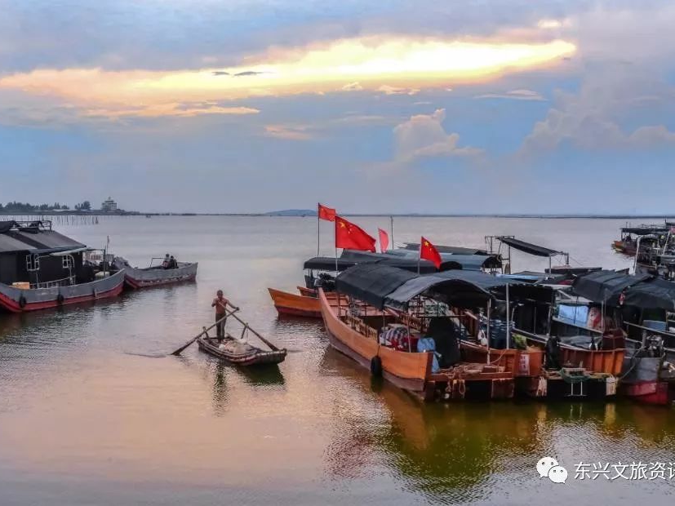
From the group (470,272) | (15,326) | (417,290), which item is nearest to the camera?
(417,290)

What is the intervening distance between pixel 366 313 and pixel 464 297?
5302 millimetres

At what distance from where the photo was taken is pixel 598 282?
18.6 meters

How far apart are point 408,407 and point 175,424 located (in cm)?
508

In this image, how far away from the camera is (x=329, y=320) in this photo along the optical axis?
22.6 meters

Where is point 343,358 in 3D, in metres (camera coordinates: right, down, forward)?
(0.17, 3.18, 20.87)

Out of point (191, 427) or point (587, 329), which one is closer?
point (191, 427)

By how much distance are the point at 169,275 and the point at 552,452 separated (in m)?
32.5

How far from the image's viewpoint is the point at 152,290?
39.0 m

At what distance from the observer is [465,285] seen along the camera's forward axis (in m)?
16.4

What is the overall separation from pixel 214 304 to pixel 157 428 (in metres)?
7.75

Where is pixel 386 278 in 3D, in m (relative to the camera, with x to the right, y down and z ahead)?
(1.29, 0.68, 18.34)

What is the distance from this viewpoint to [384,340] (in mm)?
17995

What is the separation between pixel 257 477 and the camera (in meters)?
11.6

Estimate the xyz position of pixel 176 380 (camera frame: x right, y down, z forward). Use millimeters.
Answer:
(-4167, 3312, 17907)

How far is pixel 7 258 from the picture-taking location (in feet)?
98.3

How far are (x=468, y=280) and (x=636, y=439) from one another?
5353 millimetres

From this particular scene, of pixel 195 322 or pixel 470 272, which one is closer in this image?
pixel 470 272

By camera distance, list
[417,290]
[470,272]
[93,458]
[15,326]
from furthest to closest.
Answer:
[15,326] → [470,272] → [417,290] → [93,458]

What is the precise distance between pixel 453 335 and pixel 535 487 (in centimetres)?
548

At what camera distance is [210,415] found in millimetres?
15004

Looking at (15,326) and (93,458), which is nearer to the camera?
(93,458)

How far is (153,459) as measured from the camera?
12305 millimetres
